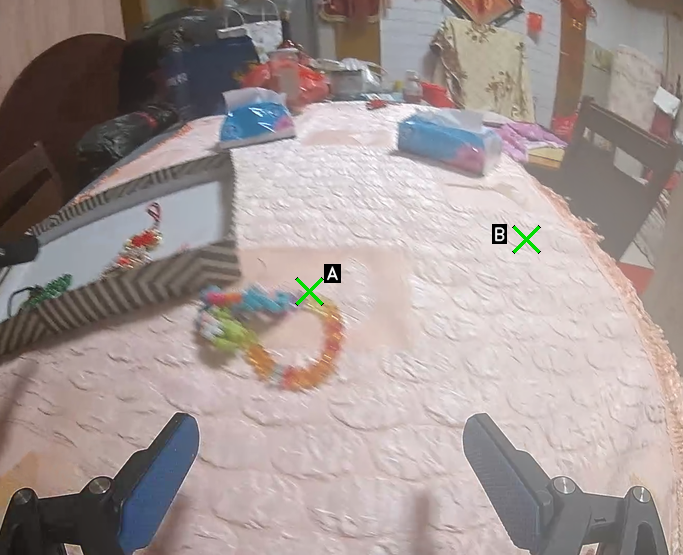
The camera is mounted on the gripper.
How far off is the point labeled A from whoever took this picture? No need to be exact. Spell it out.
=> eight inches
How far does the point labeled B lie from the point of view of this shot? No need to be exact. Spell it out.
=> eleven inches
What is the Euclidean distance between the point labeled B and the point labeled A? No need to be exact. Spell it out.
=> eight inches
